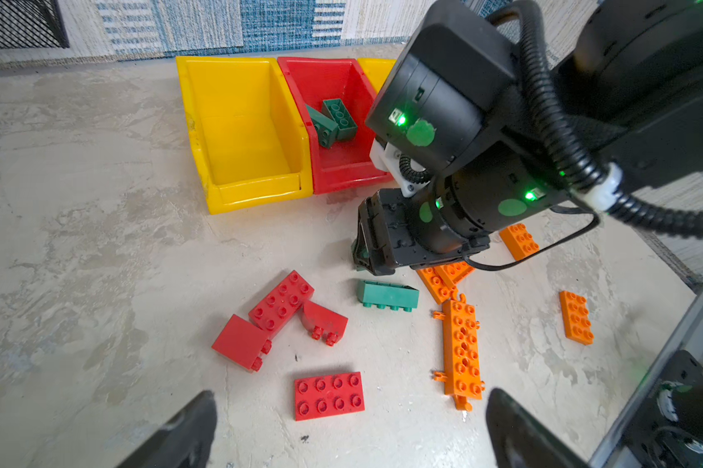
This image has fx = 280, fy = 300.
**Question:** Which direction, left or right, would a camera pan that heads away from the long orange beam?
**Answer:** left

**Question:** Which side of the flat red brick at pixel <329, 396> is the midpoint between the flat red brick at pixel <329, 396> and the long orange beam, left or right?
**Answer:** right

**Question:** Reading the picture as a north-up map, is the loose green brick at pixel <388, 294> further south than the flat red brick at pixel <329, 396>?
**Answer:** no

